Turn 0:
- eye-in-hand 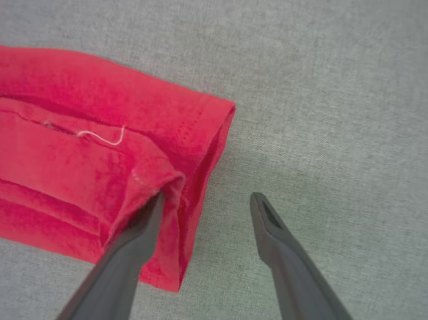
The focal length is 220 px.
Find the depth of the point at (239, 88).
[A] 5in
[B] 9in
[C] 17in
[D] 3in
[A]

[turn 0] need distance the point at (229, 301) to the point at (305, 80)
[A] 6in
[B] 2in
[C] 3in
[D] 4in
[A]

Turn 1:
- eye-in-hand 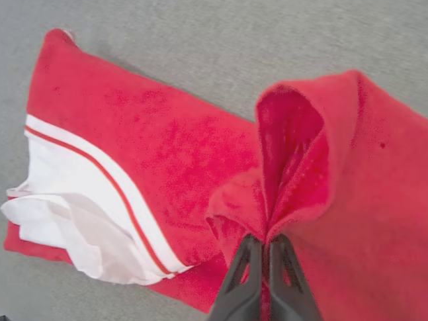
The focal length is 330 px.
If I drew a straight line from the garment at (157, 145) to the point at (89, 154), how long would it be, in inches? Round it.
2in

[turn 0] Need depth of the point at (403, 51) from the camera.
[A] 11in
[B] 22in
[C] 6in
[C]

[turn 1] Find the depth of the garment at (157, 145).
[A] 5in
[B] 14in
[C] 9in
[C]

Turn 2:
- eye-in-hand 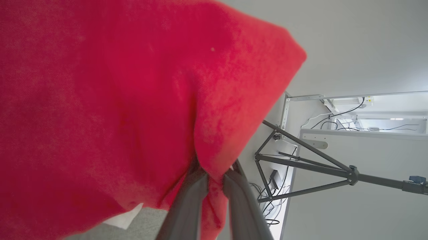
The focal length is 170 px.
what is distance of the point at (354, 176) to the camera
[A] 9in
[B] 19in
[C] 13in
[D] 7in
[B]

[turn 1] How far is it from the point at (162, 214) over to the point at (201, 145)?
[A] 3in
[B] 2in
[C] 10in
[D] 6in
[B]

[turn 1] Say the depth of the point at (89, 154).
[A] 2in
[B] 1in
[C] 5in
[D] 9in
[D]

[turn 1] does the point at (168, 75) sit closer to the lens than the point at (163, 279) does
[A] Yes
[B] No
[B]

